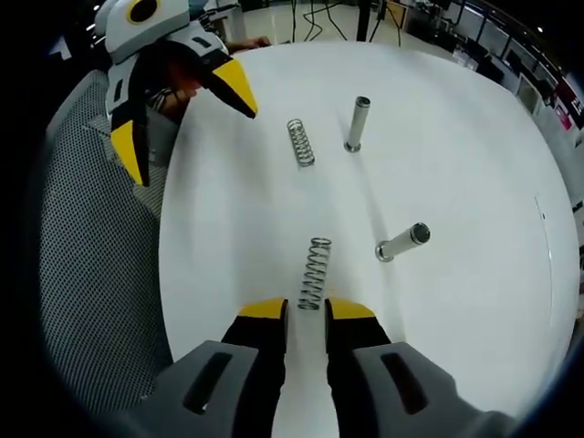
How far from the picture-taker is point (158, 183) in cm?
18.9

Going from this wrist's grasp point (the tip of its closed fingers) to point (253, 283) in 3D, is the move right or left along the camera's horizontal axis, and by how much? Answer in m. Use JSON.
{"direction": "left", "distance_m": 0.039}

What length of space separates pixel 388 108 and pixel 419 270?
0.194 metres

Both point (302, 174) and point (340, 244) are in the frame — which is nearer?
point (340, 244)

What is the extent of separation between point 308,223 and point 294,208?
0.017 metres

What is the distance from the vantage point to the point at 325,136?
18.3cm

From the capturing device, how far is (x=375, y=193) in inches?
6.21

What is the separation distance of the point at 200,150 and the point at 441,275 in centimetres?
27.4

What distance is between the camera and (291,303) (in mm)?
132

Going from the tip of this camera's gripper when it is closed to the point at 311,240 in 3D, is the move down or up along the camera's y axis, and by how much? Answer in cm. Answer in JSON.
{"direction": "up", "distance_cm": 4.4}

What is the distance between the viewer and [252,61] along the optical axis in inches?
10.55

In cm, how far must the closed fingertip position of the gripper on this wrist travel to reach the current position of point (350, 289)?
3.6

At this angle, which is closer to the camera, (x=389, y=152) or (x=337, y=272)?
(x=337, y=272)

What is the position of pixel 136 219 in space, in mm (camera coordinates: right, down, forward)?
(-178, 3, 156)

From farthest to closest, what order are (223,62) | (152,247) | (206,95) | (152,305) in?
(206,95) > (152,247) > (152,305) > (223,62)

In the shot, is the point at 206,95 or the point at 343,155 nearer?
the point at 343,155

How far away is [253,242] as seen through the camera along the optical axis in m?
0.150

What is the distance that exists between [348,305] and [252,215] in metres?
0.103

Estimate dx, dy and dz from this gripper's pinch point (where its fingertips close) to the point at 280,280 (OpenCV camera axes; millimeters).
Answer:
(-18, -14, 12)

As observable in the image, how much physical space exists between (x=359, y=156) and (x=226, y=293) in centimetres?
16.9

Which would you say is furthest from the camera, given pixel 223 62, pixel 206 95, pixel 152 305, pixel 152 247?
pixel 206 95

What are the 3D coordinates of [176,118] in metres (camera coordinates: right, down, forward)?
(-0.184, -0.148, 0.221)

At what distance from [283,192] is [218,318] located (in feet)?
0.389

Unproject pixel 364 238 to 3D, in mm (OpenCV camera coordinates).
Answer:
(51, 17, 145)

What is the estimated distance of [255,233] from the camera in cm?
15.2

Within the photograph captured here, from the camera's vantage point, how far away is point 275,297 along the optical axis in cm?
13.4

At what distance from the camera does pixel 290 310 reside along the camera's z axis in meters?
0.130
